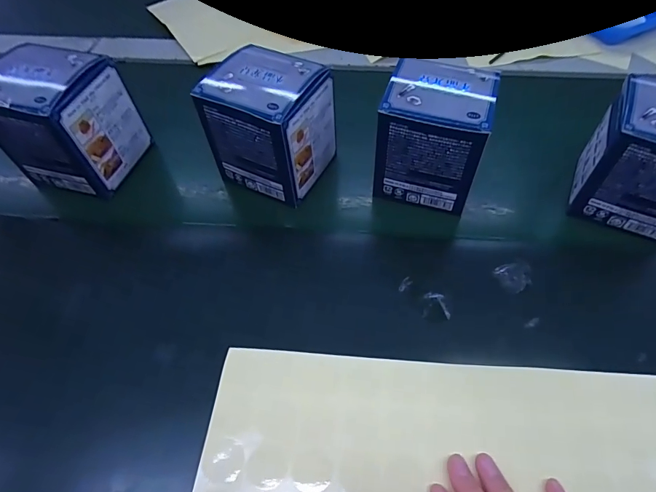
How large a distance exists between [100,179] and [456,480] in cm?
35.9

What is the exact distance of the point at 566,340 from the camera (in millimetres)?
273

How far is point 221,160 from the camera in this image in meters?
0.363

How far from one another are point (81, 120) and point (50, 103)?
24mm

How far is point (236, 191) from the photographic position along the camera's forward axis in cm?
40.0

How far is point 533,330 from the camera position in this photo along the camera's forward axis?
279mm

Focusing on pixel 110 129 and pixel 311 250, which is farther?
pixel 311 250

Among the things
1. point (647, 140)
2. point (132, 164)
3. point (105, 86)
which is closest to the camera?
point (647, 140)

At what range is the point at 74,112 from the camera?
326 millimetres

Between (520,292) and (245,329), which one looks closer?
(520,292)

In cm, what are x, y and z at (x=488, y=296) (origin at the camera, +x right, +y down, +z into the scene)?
(12.3, 3.8, 30.1)

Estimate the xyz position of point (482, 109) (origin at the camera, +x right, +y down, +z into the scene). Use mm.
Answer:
(111, -98, 283)

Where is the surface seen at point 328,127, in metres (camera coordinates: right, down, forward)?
(0.001, -0.105, 0.359)

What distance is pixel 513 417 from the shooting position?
463 mm

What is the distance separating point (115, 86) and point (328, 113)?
18.4 cm

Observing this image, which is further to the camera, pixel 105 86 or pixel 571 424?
pixel 571 424

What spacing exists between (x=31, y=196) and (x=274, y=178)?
24.3 cm

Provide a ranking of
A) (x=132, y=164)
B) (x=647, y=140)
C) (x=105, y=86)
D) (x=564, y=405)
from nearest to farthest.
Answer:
1. (x=647, y=140)
2. (x=105, y=86)
3. (x=132, y=164)
4. (x=564, y=405)

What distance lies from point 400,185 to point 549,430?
339mm

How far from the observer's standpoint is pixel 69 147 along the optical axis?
0.338m

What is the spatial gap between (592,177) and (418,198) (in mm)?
139

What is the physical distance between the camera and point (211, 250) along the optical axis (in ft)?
1.612

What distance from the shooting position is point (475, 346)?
0.285 metres
